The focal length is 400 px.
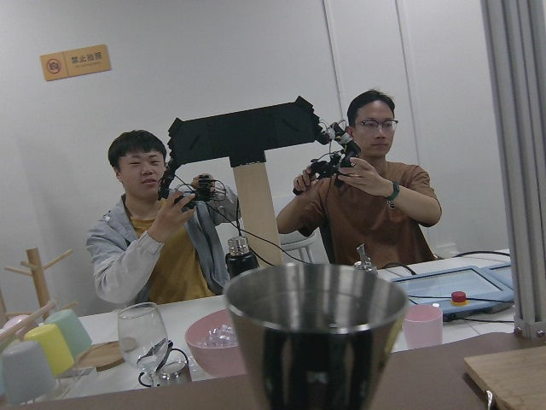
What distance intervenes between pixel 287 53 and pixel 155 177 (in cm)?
136.6

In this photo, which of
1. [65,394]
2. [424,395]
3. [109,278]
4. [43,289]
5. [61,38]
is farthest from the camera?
[61,38]

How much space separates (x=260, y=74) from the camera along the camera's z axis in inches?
94.56

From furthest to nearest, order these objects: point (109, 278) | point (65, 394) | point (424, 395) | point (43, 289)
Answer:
point (109, 278) → point (43, 289) → point (65, 394) → point (424, 395)

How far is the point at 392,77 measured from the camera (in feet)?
7.950

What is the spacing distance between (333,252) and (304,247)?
0.464 metres

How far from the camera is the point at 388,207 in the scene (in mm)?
1510

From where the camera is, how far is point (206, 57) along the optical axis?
237.7 cm

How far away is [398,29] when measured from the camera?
2.395 m

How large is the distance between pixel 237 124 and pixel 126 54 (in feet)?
5.289

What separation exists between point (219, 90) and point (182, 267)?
1.307 m

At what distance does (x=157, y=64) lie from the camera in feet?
7.766

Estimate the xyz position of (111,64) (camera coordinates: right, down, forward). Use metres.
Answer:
(-0.963, -0.848, 2.355)

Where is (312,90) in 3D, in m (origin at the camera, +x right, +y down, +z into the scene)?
(0.239, -0.710, 2.424)

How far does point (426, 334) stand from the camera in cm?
68.7

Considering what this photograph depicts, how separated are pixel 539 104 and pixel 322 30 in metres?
2.120

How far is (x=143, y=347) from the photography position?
63.1 centimetres

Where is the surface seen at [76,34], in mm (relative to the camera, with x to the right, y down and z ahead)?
(-1160, -1015, 2327)

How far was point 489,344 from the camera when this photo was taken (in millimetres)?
526

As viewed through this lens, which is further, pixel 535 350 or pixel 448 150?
pixel 448 150

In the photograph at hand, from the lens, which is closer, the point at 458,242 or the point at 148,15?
the point at 148,15

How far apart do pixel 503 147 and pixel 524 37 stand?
13.2 centimetres

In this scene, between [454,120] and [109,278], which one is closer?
[109,278]
